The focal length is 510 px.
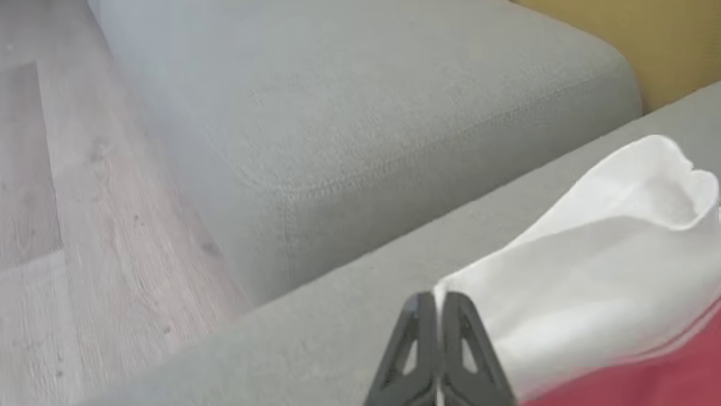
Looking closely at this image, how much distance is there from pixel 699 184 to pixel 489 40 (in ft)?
1.910

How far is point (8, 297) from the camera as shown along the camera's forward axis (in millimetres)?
966

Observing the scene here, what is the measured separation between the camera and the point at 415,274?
338 millimetres

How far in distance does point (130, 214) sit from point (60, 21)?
1692 millimetres

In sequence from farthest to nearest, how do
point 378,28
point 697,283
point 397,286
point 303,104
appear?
1. point 378,28
2. point 303,104
3. point 397,286
4. point 697,283

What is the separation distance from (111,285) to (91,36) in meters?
1.563

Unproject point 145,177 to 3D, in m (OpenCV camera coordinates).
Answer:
(-0.484, -0.053, 1.243)

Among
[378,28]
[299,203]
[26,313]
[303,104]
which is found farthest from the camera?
[26,313]

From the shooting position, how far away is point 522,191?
414mm

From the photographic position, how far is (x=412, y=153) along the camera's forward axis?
0.536m

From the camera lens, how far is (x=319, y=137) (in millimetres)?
547

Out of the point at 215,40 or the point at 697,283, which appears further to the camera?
the point at 215,40

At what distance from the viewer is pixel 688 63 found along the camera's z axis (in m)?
0.648

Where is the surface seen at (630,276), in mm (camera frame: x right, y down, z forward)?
(77, 20, 133)

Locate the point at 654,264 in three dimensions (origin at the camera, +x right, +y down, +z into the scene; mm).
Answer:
(84, 17, 134)

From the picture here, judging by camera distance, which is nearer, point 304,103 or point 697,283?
point 697,283

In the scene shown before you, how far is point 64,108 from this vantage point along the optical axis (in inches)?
64.40

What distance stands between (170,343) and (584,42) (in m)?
0.752

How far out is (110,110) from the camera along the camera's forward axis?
157.6 centimetres

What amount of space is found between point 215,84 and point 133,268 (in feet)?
1.511

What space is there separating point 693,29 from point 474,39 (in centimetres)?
28.6

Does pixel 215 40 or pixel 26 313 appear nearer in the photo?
pixel 215 40

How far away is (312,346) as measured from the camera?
299mm
